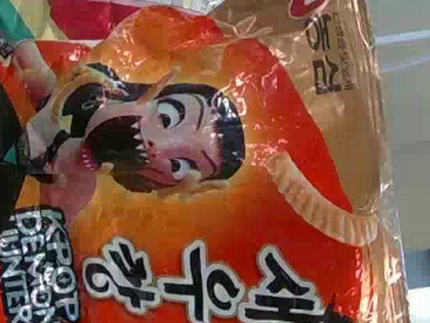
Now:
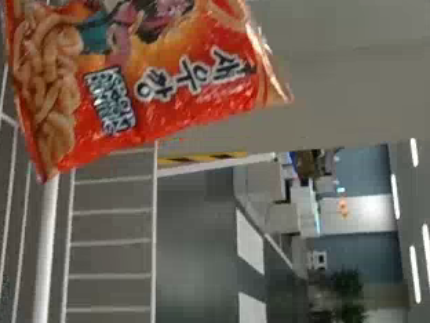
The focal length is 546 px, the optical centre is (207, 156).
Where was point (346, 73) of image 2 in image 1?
[397, 170]
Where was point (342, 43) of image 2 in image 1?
[390, 136]
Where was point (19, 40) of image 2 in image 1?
out of view
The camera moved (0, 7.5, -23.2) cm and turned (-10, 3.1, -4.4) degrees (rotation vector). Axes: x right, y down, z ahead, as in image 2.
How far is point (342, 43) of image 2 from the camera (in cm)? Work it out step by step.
Match in image 1: (390, 136)
Lens distortion: small
Without the rotation = (390, 136) rotated by (10, -3.1, 4.4) degrees = (366, 53)
Shift in x = 366 − 342 = 24 px
Pixels from centre = 366 − 207 = 159 px
Depth = (focal length × move right − pixels from centre × move ahead) / shift = (546 × 0 − 159 × (-23.2)) / 24 = (0 − (-3688.8)) / 24 = 3688.8 / 24 = 153.7 cm
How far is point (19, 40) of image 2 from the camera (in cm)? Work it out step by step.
Match in image 1: out of view, so can't triangulate
Depth by eye ≈ 43.2 cm
